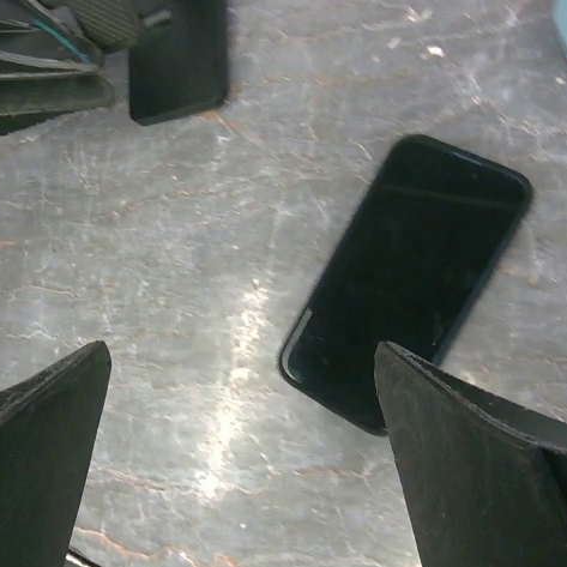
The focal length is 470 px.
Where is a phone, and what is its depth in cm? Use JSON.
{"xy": [436, 218], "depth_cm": 24.0}
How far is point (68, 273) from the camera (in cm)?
32.0
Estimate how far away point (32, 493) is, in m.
0.10
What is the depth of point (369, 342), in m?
0.25
